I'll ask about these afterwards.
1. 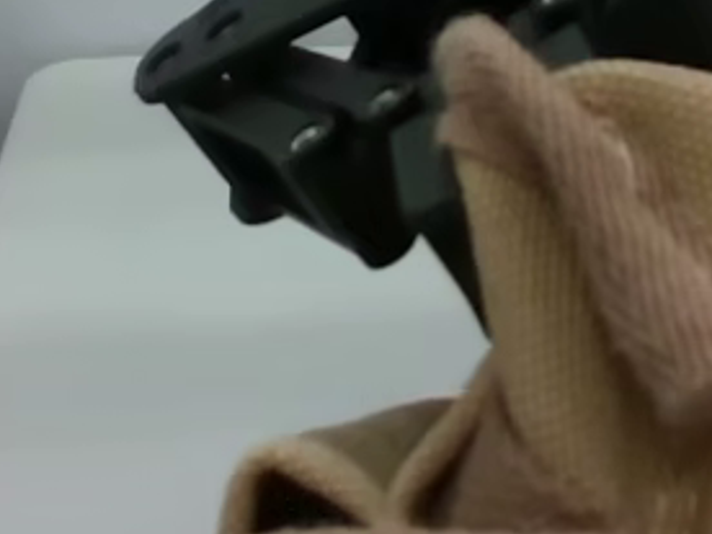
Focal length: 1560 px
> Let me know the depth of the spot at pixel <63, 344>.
From the viewpoint of this photo, the spot at pixel <63, 344> is 0.621 meters away.
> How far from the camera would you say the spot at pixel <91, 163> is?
The photo places the spot at pixel <91, 163> at a depth of 0.737 meters.
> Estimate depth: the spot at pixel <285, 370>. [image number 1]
The z-distance from the camera to the spot at pixel <285, 370> is 0.603 meters.
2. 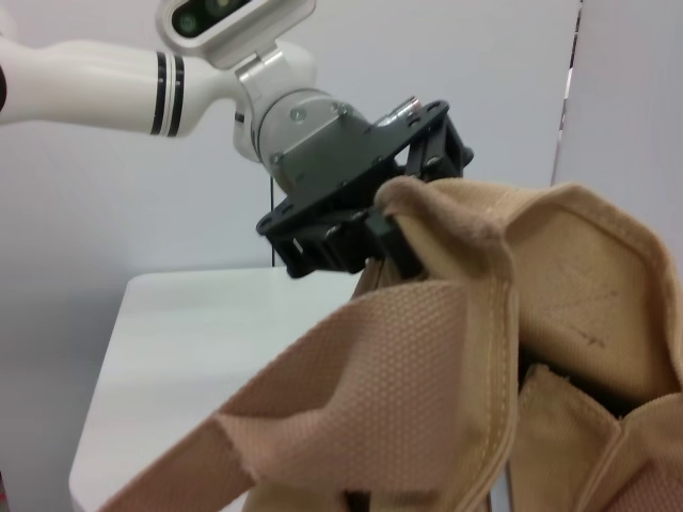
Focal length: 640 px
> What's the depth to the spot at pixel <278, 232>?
Looking through the camera, the spot at pixel <278, 232> is about 0.281 meters away.
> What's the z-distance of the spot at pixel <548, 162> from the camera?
The estimated depth of the spot at pixel <548, 162> from the camera is 0.926 meters.
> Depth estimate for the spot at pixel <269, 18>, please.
The depth of the spot at pixel <269, 18> is 0.334 meters.
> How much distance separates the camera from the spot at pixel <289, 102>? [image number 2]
From where the picture was taken, the spot at pixel <289, 102> is about 0.337 meters away.
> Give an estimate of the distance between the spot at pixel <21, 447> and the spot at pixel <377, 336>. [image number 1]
The spot at pixel <21, 447> and the spot at pixel <377, 336> are 0.143 meters apart.
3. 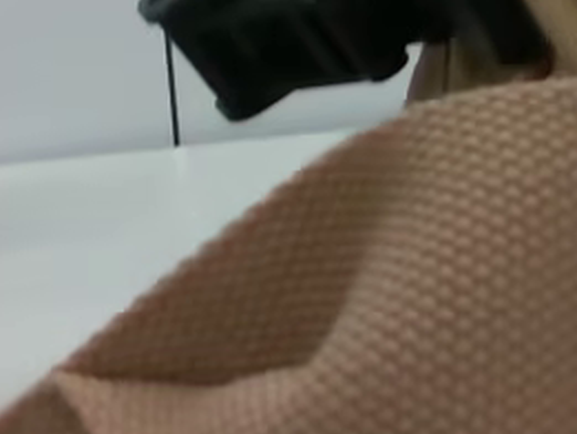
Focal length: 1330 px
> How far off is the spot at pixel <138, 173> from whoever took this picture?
The z-distance from the camera to the spot at pixel <138, 173> is 0.838 meters.
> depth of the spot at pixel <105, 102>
From the viewpoint of this photo, the spot at pixel <105, 102> is 0.851 meters away.
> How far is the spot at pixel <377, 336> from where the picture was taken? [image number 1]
The range from the camera to the spot at pixel <377, 336> is 0.619 meters.
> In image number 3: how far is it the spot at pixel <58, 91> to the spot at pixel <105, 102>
A string stretched from the spot at pixel <58, 91> to the spot at pixel <105, 102> would measure 0.029 meters.
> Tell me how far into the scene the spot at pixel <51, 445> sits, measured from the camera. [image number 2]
Judging by eye, the spot at pixel <51, 445> is 0.933 meters from the camera.
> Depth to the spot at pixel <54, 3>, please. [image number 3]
The spot at pixel <54, 3> appears at a camera distance of 0.816 meters.
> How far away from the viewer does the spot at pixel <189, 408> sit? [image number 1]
The camera is separated from the spot at pixel <189, 408> by 0.585 meters.
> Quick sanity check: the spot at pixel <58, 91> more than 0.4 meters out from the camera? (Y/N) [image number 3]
Y
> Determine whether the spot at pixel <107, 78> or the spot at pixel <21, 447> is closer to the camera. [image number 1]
When the spot at pixel <107, 78> and the spot at pixel <21, 447> are compared by distance to the camera, the closer is the spot at pixel <21, 447>.
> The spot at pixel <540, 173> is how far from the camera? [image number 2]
The estimated depth of the spot at pixel <540, 173> from the camera is 0.930 meters.
